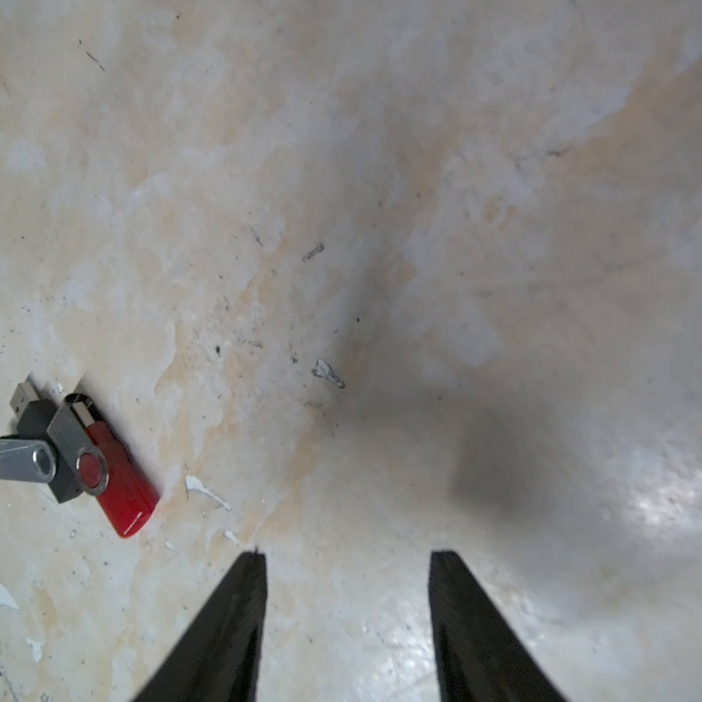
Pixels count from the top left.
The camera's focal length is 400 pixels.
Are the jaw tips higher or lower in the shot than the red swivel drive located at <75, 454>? Lower
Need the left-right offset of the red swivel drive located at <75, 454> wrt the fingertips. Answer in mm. 97 millimetres left
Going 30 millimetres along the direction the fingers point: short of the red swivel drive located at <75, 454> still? Yes
